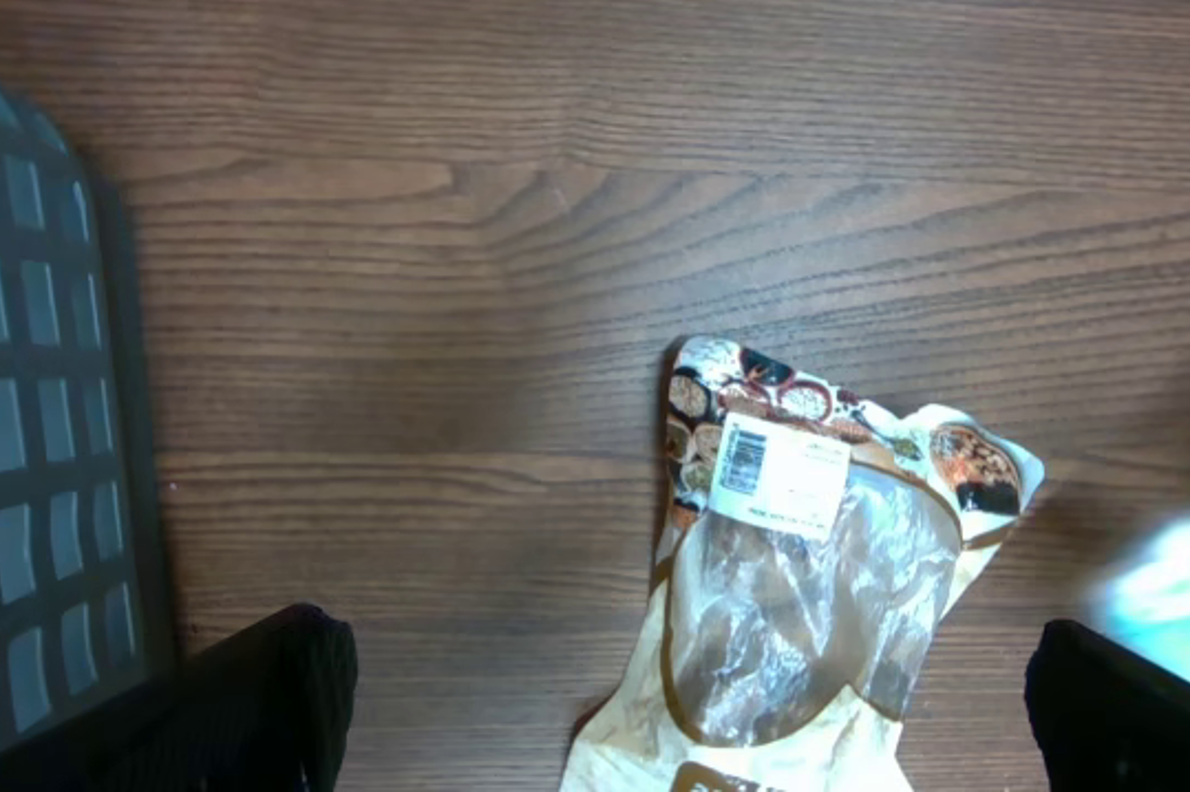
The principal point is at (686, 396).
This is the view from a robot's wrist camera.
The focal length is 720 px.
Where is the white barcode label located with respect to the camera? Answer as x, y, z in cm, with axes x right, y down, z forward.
(3.6, 2.5, 27.1)

